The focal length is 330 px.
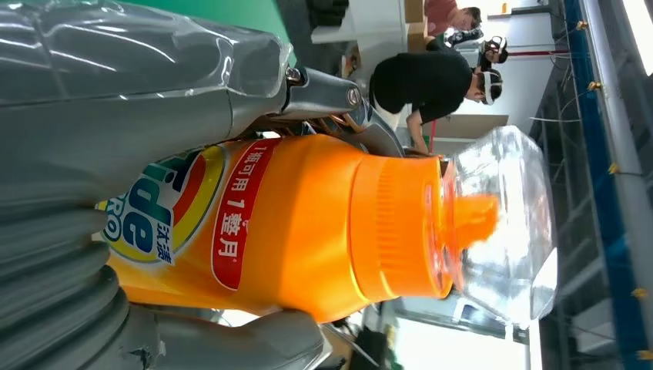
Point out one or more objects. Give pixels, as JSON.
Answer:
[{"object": "clear cap", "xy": [503, 223]}, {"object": "bottle", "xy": [299, 223]}]

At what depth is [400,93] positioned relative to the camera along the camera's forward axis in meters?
1.868

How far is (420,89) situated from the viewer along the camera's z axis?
1826mm
